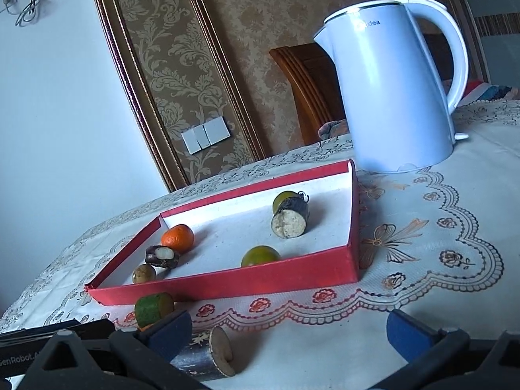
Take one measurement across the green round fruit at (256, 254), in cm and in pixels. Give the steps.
Real span ≈ 2.9 cm
Edges: (242, 257), (277, 251)
Span in pixels = sqrt((277 - 242)^2 + (257 - 251)^2) = 36 px
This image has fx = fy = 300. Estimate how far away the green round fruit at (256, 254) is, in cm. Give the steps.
Distance = focal length * real span / span in pixels = 300 * 2.9 / 36 = 24.2 cm
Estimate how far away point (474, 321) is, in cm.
14.2
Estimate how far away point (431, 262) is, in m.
0.198
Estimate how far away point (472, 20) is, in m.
2.118
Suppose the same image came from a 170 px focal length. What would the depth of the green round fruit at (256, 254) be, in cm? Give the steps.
Distance = focal length * real span / span in pixels = 170 * 2.9 / 36 = 13.7 cm
